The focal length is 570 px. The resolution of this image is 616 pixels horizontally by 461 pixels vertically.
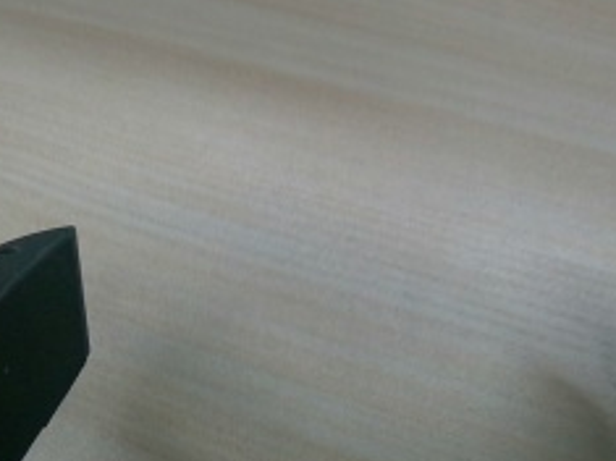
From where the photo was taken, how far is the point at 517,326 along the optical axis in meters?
0.168

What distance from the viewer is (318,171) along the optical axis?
7.72 inches

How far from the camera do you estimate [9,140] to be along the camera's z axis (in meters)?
0.205

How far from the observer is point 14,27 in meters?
0.235

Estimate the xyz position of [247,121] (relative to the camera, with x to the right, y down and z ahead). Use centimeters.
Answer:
(-2.2, -4.0, 20.7)

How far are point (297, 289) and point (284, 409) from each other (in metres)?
0.036

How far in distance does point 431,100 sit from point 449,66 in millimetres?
20

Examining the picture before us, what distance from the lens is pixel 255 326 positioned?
165 mm

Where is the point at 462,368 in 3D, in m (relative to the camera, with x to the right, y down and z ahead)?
(0.044, 0.039, 0.163)

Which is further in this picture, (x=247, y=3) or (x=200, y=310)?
(x=247, y=3)

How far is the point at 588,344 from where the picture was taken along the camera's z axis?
0.165 m

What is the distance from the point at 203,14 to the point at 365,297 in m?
0.141

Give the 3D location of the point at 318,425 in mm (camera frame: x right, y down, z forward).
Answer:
(3, 53, 156)

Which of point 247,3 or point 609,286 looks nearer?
point 609,286

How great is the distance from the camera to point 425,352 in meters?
0.165

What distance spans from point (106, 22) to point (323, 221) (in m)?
0.132

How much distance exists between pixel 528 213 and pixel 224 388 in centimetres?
11.1

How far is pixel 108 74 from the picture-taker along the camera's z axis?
0.722 feet

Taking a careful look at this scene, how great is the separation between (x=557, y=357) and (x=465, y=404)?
0.100 feet

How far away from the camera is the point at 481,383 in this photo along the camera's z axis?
16.0 centimetres
